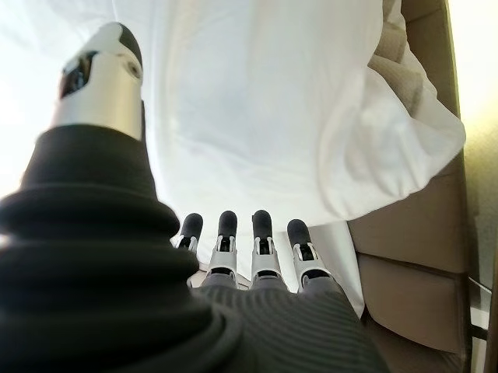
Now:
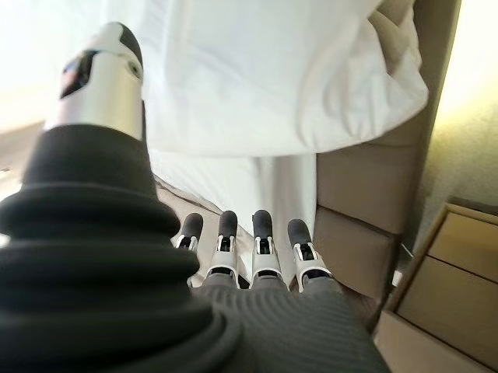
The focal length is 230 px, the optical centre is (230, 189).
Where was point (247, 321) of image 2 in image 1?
on the gripper
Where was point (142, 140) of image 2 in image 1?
on the gripper
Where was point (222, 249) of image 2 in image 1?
on the gripper
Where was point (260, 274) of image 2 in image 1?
on the gripper
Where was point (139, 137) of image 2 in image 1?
on the gripper
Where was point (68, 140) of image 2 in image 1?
on the gripper
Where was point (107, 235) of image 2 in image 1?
on the gripper
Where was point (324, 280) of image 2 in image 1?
on the gripper
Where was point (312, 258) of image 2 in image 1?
on the gripper
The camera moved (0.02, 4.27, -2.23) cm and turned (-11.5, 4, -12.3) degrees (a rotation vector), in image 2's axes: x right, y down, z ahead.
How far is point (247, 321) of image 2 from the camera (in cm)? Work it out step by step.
Same point in image 1: it moves with the camera, so can't triangulate
Depth ~ 6.6 cm
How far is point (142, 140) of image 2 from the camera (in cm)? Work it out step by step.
Same point in image 1: it moves with the camera, so can't triangulate
Depth ~ 6.5 cm
